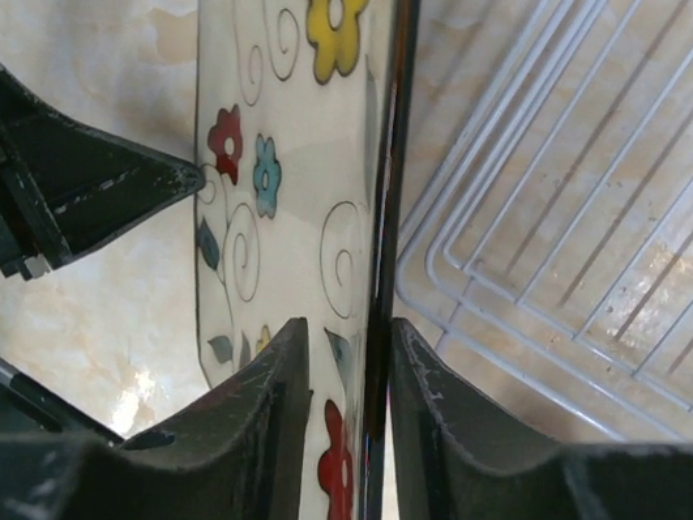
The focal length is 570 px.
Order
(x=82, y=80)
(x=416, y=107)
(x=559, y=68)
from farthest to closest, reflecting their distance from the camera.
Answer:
1. (x=82, y=80)
2. (x=416, y=107)
3. (x=559, y=68)

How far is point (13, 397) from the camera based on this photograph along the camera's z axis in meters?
0.38

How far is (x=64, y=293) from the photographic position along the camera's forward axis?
0.36m

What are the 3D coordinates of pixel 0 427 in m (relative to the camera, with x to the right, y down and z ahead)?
(-0.230, 0.112, 0.381)

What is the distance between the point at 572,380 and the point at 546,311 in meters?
0.04

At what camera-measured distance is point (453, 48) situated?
0.869 feet

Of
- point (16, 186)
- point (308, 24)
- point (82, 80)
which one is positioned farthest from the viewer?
point (82, 80)

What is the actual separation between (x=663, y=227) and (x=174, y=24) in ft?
0.88

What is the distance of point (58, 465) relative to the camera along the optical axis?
3.3 cm

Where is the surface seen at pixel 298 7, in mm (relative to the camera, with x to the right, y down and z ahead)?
(-14, -75, 167)

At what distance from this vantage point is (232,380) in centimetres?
10.0

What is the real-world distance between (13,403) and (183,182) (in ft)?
0.69

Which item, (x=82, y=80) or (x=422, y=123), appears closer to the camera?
(x=422, y=123)

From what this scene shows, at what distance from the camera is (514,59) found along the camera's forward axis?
0.26 metres

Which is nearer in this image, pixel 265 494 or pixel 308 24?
pixel 265 494

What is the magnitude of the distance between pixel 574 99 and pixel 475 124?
0.151 feet

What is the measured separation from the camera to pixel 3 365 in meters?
0.39

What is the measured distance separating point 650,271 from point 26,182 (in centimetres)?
27.8

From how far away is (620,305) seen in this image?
0.27m

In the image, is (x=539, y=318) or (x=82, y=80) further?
(x=82, y=80)

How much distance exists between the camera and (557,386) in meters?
0.28

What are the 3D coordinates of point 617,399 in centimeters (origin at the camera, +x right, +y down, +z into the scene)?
(13.5, 6.9, 27.6)
